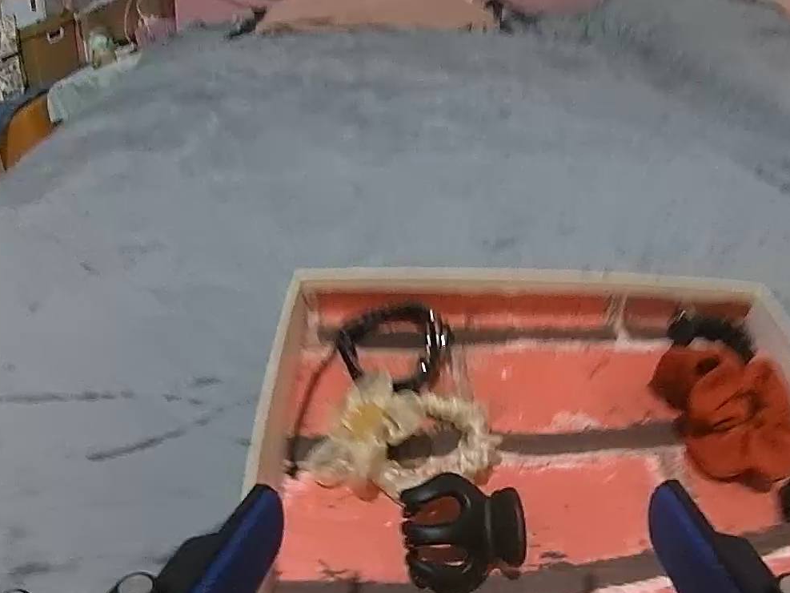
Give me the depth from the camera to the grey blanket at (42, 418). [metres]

The camera is 0.226 metres from the grey blanket at (42, 418).

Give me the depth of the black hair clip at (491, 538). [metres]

The camera is 0.184 metres from the black hair clip at (491, 538).

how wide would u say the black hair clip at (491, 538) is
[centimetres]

It's about 4.7 centimetres across.

